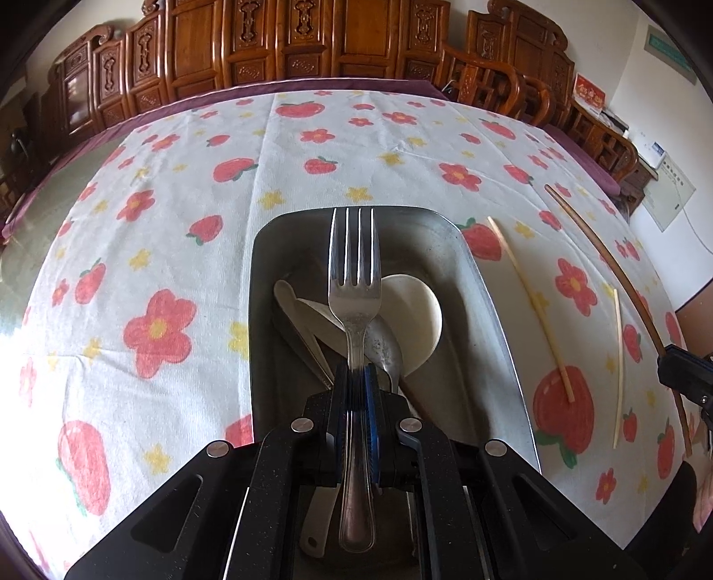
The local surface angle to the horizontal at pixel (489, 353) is 88 deg.
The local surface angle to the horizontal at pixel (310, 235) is 84 deg.
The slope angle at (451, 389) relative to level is 1 deg.
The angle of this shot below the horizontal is 57 deg.
